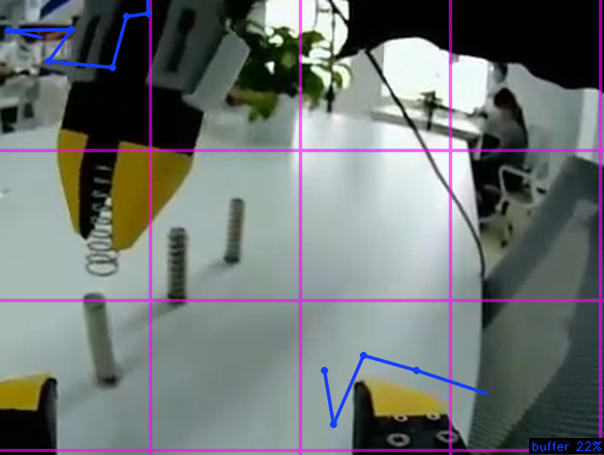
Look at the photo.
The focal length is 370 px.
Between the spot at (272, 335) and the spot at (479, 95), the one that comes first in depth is the spot at (272, 335).
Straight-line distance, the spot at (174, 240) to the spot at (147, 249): 10.6 cm.
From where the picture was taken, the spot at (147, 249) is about 32.7 cm away.
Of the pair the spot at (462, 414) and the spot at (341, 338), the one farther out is the spot at (341, 338).
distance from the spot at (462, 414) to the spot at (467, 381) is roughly 3.4 cm
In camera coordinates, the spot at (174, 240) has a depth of 24.0 cm.
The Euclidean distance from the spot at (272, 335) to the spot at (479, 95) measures 439.2 cm.
